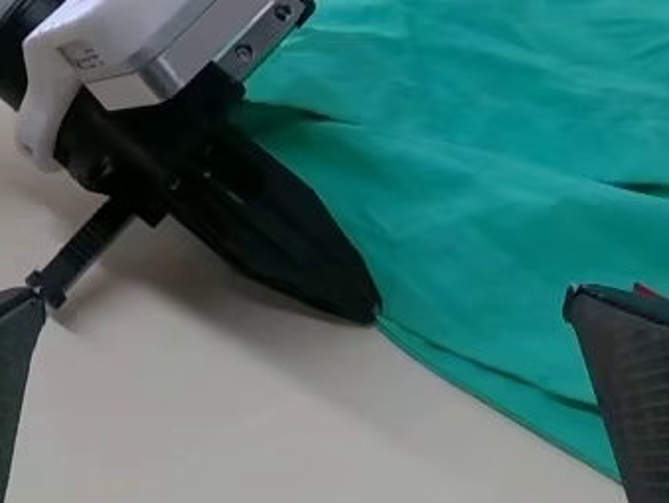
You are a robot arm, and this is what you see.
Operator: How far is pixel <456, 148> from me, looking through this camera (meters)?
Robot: I'd estimate 0.28 m.
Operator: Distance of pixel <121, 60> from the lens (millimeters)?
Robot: That's 172 mm.
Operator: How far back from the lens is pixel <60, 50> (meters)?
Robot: I'd estimate 0.18 m.
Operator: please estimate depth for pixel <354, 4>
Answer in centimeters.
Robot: About 33 cm from the camera.
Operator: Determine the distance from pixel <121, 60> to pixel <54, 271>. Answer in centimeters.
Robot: ~8 cm
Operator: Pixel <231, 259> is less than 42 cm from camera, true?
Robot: yes
